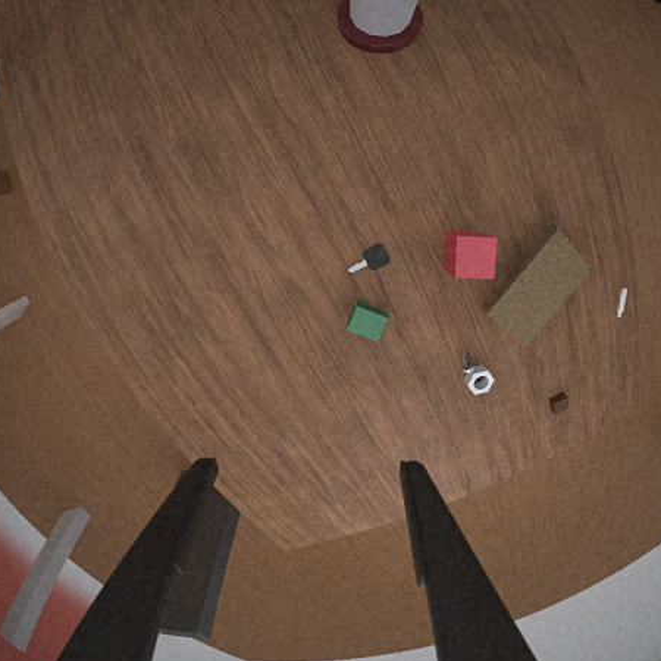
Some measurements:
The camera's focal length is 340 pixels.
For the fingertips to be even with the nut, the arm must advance 11.4 inches.
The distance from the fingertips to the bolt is 13.8 inches.
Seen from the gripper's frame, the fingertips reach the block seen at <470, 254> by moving 5.2 inches right, 0.6 inches up and 10.0 inches forward.
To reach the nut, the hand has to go right.
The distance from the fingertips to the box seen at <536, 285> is 14.0 inches.
